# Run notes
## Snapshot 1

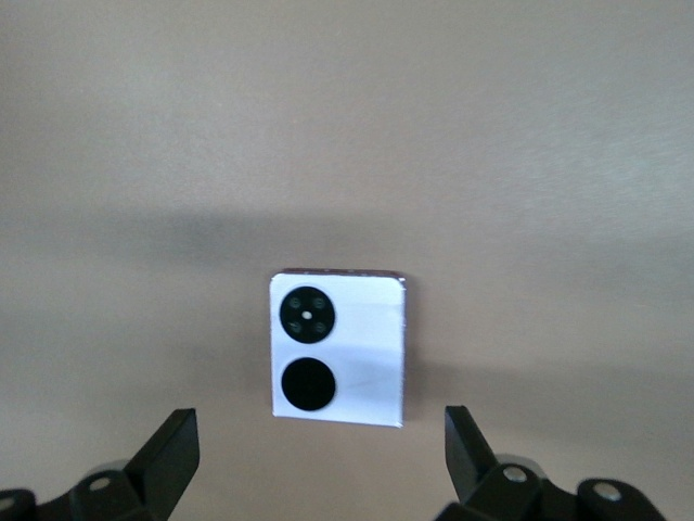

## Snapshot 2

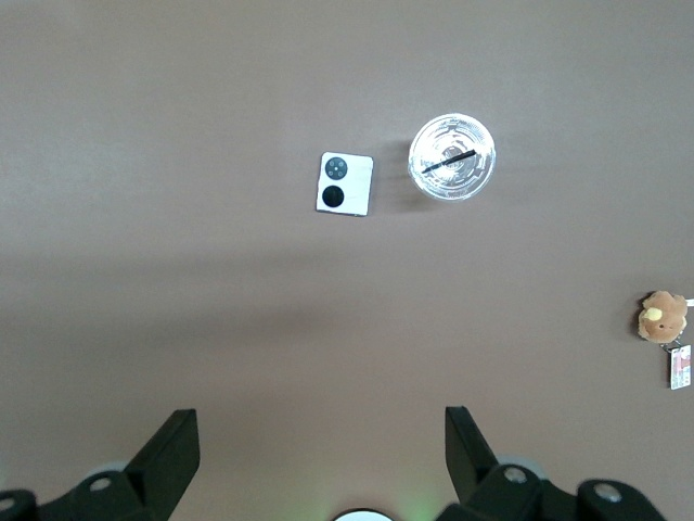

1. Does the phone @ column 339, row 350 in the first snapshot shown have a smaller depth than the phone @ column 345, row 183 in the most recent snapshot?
yes
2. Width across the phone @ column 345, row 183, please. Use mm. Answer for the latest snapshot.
77 mm
